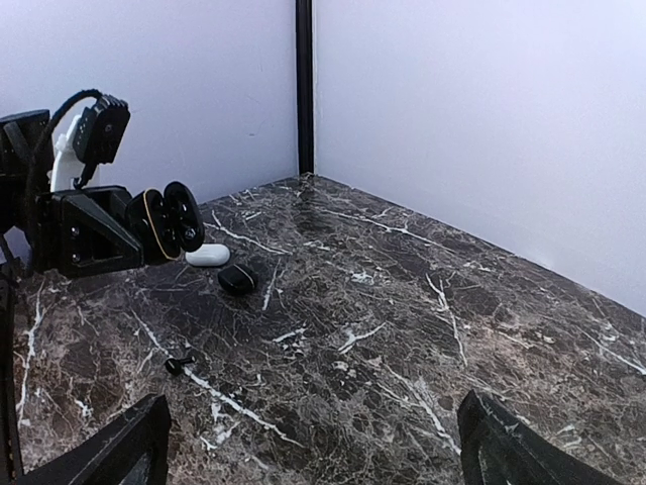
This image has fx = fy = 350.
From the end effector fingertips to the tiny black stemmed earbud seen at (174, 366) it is 27.0 cm.
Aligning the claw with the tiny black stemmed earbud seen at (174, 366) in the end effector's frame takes 14.1 cm left and 15.9 cm down.
